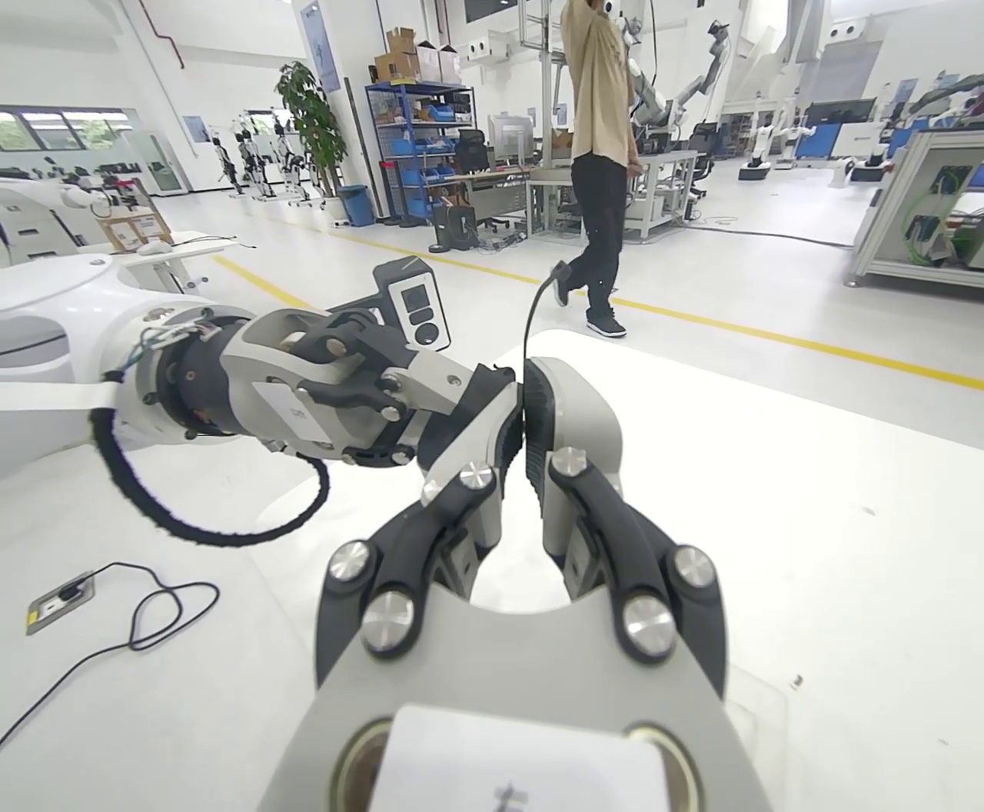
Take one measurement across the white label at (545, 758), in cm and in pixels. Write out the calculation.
True span ≈ 3.5 cm
Opposite edges: (383, 758), (660, 758)
Span in the image = 660 − 383 = 277 px
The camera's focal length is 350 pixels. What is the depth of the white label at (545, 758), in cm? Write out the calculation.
Distance from the camera = focal length × true span / span in the image = 350 × 3.5 / 277 = 4.4 cm
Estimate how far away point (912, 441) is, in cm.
41.8
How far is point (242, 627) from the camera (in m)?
0.906
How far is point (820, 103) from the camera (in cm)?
469.1
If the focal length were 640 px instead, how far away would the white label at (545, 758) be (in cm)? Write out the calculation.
Distance from the camera = focal length × true span / span in the image = 640 × 3.5 / 277 = 8.1 cm
